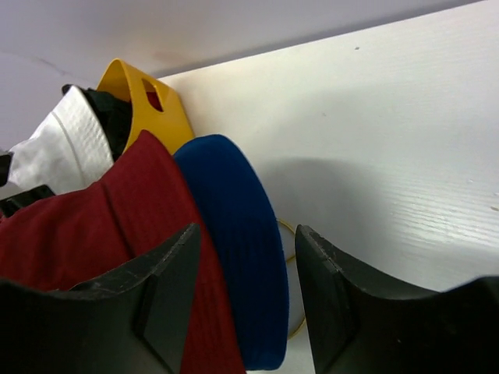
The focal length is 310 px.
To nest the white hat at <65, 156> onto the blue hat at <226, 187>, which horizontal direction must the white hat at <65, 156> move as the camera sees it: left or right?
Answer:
Right.
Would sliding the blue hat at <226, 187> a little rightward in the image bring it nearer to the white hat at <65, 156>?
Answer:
No.
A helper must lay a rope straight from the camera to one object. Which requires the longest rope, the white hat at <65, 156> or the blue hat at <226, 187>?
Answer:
The white hat.
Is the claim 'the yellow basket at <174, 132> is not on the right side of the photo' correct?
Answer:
Yes.
